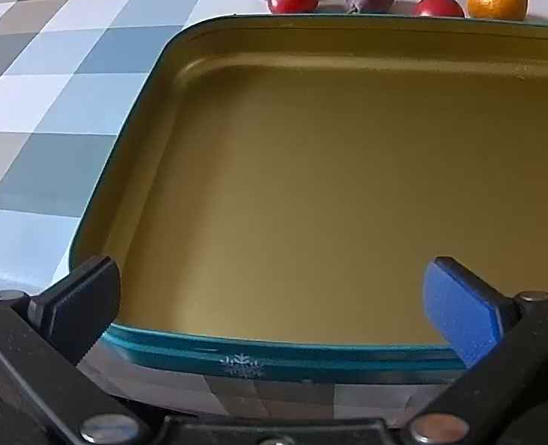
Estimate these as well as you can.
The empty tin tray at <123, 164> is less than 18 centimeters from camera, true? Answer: No.
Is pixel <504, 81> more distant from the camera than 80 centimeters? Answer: No.
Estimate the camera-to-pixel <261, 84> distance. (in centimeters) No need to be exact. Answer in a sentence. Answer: The camera is 32 centimeters from pixel <261, 84>.
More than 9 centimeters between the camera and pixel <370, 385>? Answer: Yes.
